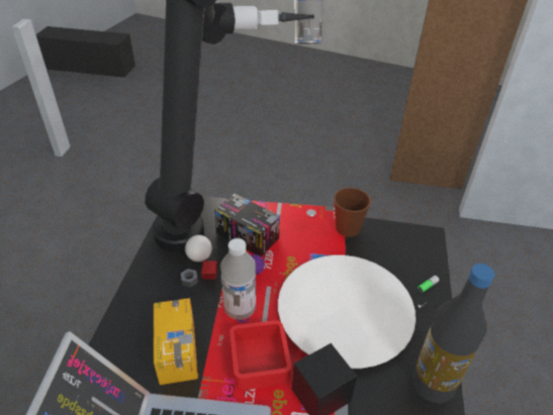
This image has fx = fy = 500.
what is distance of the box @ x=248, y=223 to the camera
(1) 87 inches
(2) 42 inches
2
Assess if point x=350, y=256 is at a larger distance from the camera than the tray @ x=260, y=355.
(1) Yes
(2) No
1
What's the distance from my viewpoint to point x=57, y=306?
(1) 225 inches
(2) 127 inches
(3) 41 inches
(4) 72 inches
4
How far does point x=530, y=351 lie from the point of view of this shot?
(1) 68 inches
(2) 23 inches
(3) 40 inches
1
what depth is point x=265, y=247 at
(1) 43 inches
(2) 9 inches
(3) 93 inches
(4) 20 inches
1
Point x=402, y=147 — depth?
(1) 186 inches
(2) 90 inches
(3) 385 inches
2
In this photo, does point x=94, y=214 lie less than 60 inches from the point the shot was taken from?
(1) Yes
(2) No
2
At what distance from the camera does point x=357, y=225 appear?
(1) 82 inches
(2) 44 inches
2
